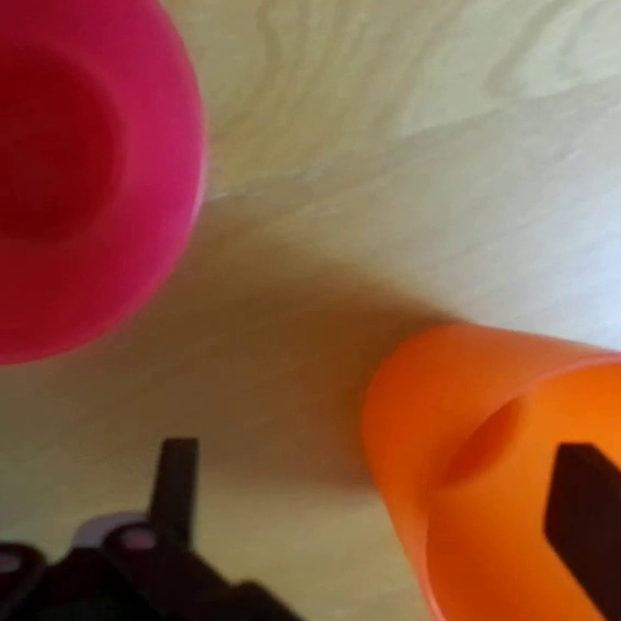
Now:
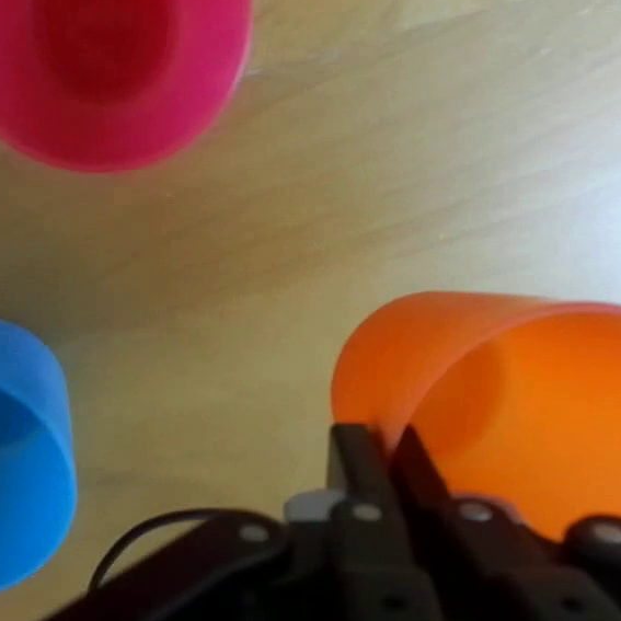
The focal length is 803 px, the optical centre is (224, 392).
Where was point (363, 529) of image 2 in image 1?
on the gripper
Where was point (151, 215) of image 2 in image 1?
[105, 371]
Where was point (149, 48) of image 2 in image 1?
[92, 174]
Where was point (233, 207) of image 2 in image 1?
[207, 356]
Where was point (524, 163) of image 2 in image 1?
[558, 285]
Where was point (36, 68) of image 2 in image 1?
out of view
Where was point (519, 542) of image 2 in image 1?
on the gripper
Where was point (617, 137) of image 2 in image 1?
out of view
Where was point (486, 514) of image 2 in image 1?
on the gripper
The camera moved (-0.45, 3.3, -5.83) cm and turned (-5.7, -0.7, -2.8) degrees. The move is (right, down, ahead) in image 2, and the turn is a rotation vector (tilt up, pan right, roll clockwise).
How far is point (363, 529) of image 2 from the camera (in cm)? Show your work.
Same point in image 1: it moves with the camera, so can't triangulate
Estimated depth ≈ 12.2 cm
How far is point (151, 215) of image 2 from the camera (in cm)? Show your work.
Same point in image 1: (105, 371)
Lens distortion: small
Corrected for the turn = (105, 371) rotated by (5.7, 0.7, 2.8) degrees = (117, 285)
Disparity in y = 285 − 215 = 70 px
Pixels from centre = 285 − 392 = -107 px
Depth = (focal length × move down − pixels from centre × move ahead) / disparity = (803 × 3.3 − (-107) × (-5.83)) / 70 = (2649.9 − 623.81) / 70 = 2026.09 / 70 = 28.9 cm
